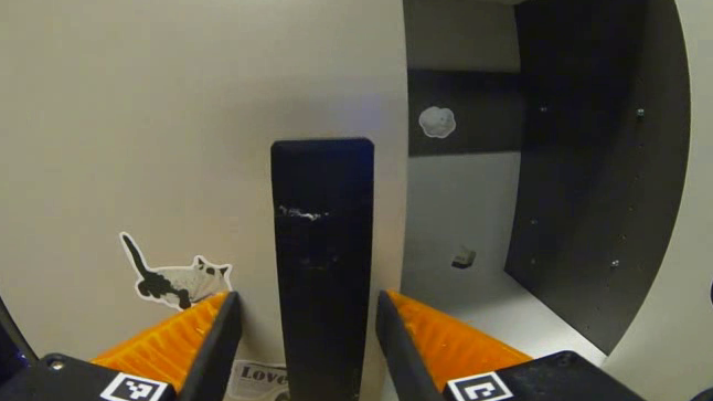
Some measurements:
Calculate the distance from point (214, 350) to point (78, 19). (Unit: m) 0.168m
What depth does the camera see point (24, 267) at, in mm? 136mm
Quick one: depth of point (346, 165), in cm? 10.0cm
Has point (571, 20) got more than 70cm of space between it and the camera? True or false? false
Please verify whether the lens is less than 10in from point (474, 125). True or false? false
